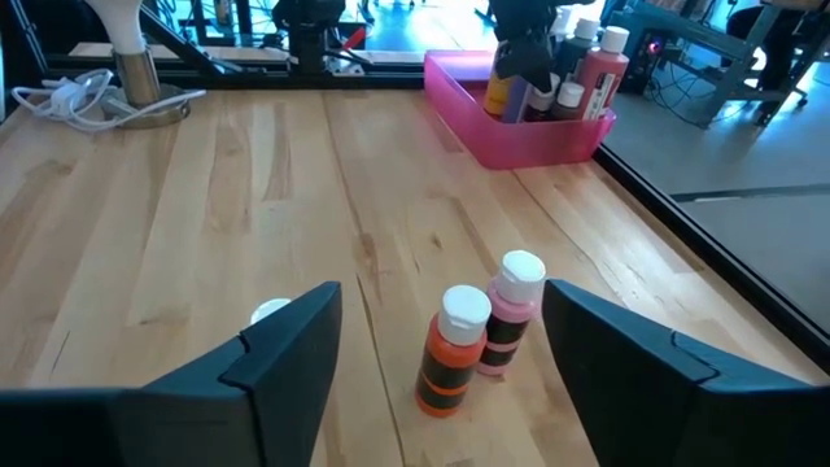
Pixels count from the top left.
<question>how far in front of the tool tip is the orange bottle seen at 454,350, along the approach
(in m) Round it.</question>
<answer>about 0.10 metres</answer>
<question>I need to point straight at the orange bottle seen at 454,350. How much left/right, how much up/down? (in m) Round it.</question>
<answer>0.01 metres to the right / 0.09 metres down</answer>
